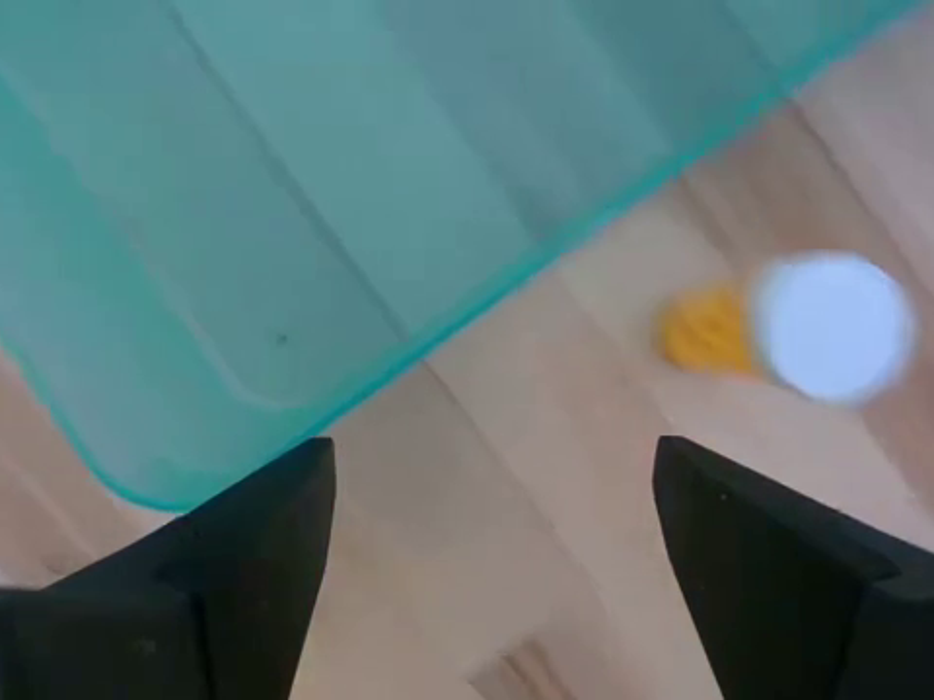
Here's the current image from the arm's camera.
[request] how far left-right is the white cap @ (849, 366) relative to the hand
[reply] 6.1 centimeters to the right
